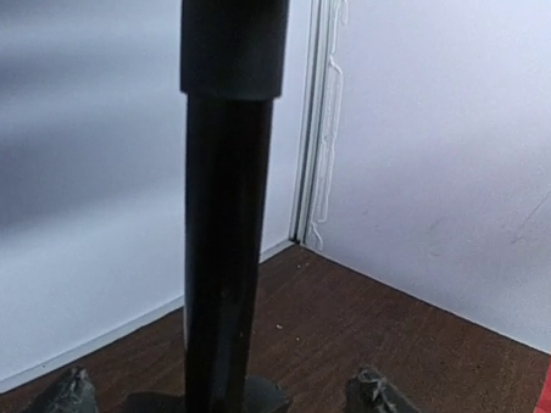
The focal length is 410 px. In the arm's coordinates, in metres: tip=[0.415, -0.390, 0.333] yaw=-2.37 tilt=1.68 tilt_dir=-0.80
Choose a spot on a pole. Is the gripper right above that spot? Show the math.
Pole: pixel (224, 275)
Spot straight below the gripper: (220, 390)
Offset right in the image ~ 0.001 m
Offset up in the image ~ 0.009 m
Image right, in the arm's axes = (cos(yaw), sin(yaw)) = (cos(-2.37), sin(-2.37)) = (-0.717, -0.697)
Image up, in the arm's axes = (-sin(yaw), cos(yaw)) = (0.697, -0.717)
Move = offset right * image right + offset up * image up = 0.001 * (-0.717, -0.697) + 0.009 * (0.697, -0.717) = (0.006, -0.007) m
Goal = tip + move = (0.415, -0.390) + (0.006, -0.007) = (0.421, -0.397) m
Distance to move = sqrt(0.006**2 + (-0.007)**2) = 0.009 m
Lined up (within 0.02 m)? 0.009 < 0.02, so yes
